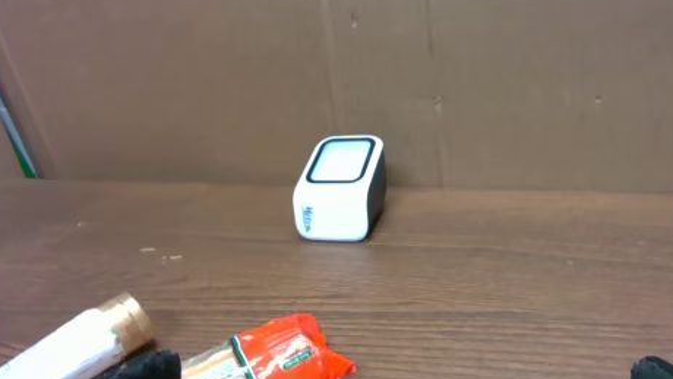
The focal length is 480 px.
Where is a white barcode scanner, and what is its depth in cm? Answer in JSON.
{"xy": [341, 183], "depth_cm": 53.8}
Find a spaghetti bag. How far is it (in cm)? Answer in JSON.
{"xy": [259, 375], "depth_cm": 31.5}
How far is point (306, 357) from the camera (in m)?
0.330
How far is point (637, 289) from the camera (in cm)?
41.1
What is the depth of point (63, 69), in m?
0.810
